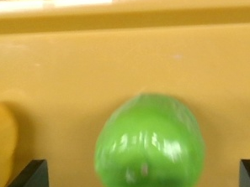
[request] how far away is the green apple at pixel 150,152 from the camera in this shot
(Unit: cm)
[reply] 19.5 centimetres.
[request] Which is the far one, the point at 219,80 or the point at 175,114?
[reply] The point at 219,80.
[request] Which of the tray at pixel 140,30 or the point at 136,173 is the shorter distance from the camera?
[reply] The point at 136,173.
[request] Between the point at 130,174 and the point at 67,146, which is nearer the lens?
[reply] The point at 130,174.
